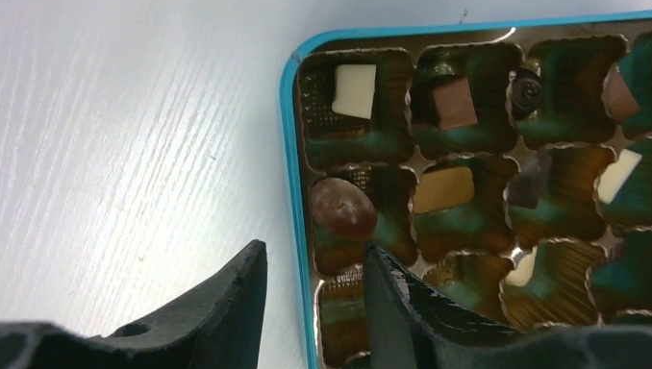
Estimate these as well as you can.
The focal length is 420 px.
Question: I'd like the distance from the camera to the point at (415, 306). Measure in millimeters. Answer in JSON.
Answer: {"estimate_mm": 86}

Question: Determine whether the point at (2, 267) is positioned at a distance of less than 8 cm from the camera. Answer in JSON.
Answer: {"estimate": false}

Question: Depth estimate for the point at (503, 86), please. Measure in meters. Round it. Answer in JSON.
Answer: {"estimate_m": 0.17}

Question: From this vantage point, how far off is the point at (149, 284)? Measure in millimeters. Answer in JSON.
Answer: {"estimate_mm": 203}

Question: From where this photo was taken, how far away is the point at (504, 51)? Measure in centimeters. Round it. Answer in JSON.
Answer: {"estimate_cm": 15}

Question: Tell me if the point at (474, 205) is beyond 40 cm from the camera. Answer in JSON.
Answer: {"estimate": false}

